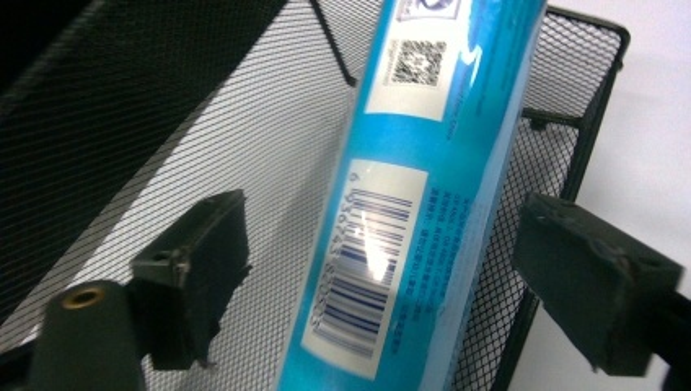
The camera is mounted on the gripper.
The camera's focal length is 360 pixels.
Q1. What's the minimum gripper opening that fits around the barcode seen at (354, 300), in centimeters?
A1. About 2.4 cm

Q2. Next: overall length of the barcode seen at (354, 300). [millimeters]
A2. About 59 mm

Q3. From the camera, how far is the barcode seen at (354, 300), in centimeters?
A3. About 10.2 cm

